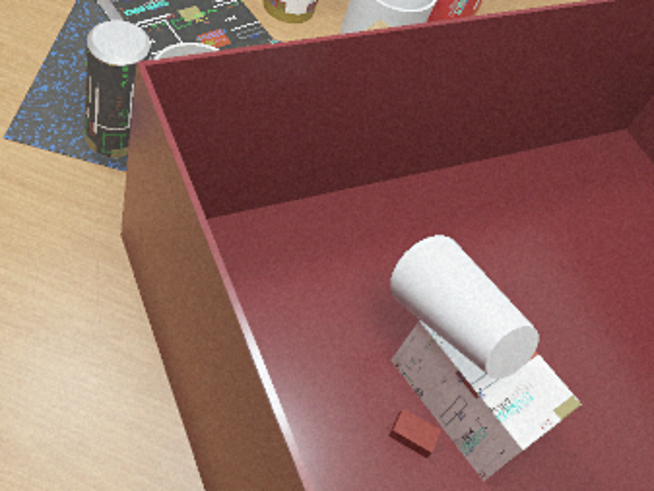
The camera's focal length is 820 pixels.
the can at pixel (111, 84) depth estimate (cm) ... 68.2
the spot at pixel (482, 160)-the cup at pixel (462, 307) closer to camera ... cup at pixel (462, 307)
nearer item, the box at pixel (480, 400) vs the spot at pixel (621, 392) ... box at pixel (480, 400)
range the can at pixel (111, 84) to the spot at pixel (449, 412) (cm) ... 39.0
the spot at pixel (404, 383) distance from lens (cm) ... 72.0
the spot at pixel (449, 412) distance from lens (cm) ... 68.9
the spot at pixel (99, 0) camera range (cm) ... 87.0
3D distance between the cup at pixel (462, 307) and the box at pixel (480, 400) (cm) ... 7.8
